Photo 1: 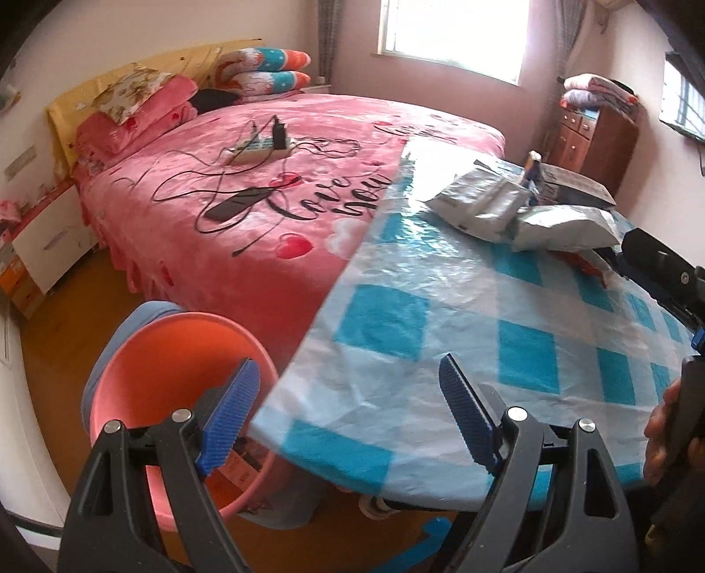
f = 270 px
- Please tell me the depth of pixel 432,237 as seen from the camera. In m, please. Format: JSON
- {"value_m": 0.248}
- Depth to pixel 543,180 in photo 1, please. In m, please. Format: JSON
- {"value_m": 0.270}
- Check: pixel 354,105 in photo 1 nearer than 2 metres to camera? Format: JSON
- {"value": true}
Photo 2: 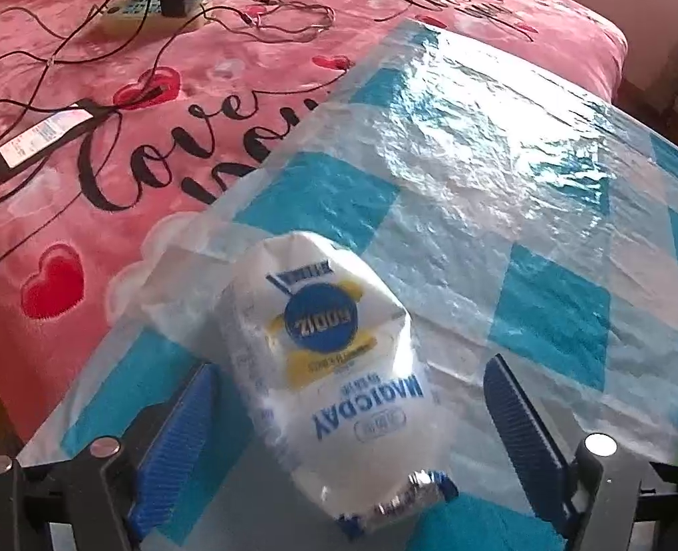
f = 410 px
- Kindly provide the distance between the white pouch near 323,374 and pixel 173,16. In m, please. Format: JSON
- {"value_m": 0.561}
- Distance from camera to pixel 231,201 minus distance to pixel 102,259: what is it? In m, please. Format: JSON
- {"value_m": -0.064}
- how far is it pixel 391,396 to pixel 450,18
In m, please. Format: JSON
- {"value_m": 0.662}
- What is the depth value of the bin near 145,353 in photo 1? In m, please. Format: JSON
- {"value_m": 0.235}
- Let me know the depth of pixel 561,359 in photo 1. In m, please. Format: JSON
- {"value_m": 0.157}
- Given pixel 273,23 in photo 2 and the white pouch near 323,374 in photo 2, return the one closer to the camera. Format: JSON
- {"value": "white pouch near 323,374 in photo 2"}
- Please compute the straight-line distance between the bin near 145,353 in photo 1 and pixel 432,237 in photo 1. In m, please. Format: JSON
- {"value_m": 0.332}
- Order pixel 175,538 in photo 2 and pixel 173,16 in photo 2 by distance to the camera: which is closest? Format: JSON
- {"value": "pixel 175,538 in photo 2"}
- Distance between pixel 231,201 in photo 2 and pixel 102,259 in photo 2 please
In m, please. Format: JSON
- {"value_m": 0.130}
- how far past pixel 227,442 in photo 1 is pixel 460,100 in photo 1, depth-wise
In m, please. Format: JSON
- {"value_m": 1.872}
